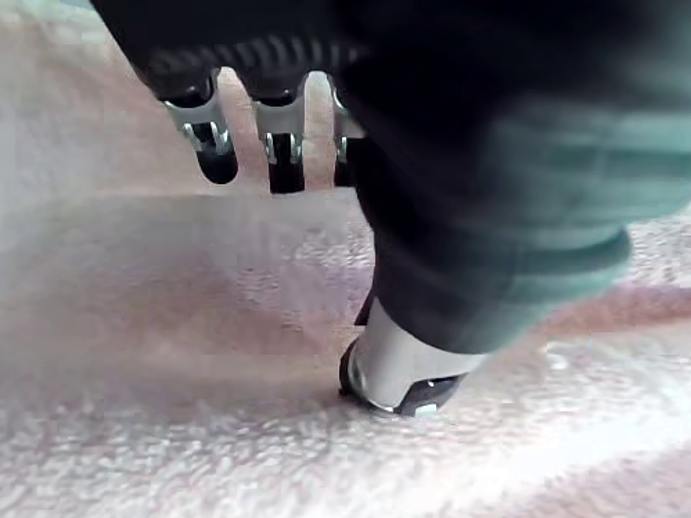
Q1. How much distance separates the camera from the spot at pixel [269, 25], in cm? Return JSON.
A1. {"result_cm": 6.7}

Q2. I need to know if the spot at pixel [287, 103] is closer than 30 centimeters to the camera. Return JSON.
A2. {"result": true}

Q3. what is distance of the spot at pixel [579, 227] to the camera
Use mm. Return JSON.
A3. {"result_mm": 62}

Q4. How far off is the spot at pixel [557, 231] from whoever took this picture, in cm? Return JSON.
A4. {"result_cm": 6.3}

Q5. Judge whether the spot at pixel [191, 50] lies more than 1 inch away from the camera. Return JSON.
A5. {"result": true}

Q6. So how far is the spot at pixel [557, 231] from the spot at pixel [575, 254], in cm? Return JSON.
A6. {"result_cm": 0.6}

